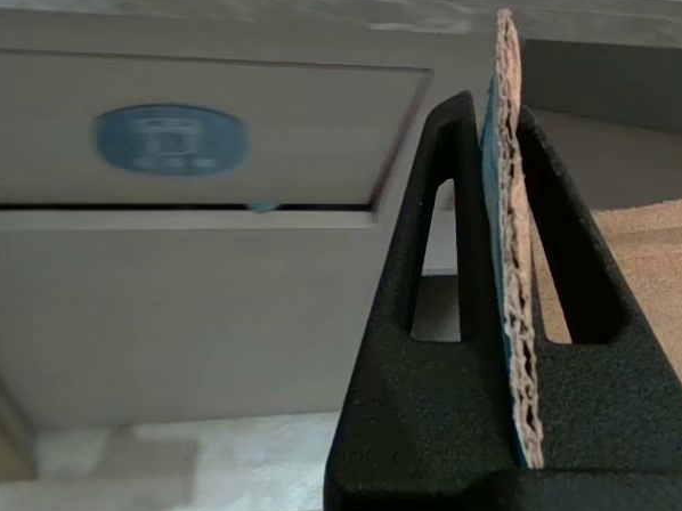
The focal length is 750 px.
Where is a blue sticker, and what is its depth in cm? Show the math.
Pixel: (165, 139)
Edge pixels: (96, 140), (246, 140)
Apparent size = 246 − 96 = 150 px
Actual size ≈ 9.7 cm
Depth = focal length × actual size / apparent size = 750 × 9.7 / 150 = 48.5 cm
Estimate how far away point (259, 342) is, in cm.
80.8
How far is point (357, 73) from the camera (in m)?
0.456
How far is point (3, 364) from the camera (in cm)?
75.4
